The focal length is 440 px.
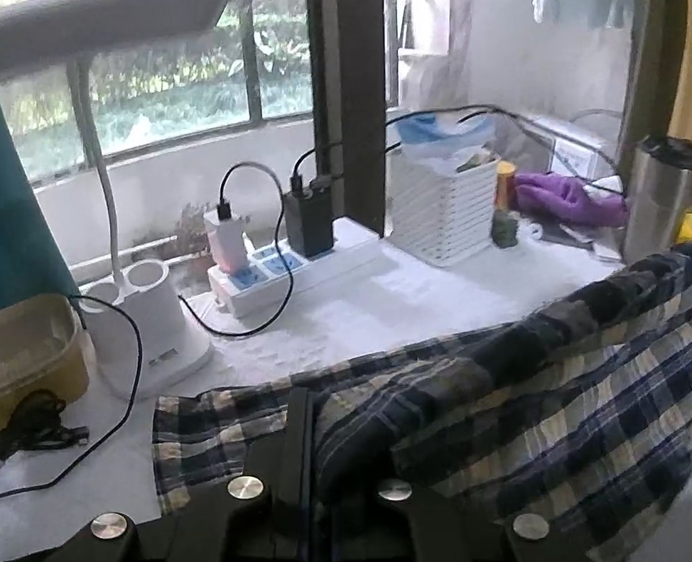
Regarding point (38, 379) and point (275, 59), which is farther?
point (275, 59)

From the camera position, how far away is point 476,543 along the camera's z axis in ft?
0.211

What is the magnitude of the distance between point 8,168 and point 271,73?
0.323m

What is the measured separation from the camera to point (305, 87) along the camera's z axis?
0.513 meters

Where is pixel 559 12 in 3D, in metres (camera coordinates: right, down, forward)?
(0.365, -0.450, 0.569)

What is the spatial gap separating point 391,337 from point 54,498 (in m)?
0.322

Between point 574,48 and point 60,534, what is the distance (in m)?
0.949

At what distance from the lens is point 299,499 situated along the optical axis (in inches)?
2.92

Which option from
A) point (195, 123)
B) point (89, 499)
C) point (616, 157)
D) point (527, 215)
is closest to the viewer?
point (89, 499)

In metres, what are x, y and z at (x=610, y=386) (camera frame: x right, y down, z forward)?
(0.115, 0.044, 0.160)

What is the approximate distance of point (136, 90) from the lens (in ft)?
1.346

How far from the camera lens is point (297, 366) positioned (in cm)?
37.1

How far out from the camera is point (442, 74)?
54.5 cm

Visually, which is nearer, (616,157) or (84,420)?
(84,420)

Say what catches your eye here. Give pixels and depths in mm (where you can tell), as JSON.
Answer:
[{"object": "white lamp", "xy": [152, 333], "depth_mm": 356}, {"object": "white table", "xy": [393, 298], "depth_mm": 449}, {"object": "plaid pants", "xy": [536, 391]}, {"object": "tan bowl", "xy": [10, 361], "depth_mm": 283}]

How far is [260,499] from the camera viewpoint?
0.072m

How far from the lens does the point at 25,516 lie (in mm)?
224

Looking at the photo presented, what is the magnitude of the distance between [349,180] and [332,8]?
21.3 cm
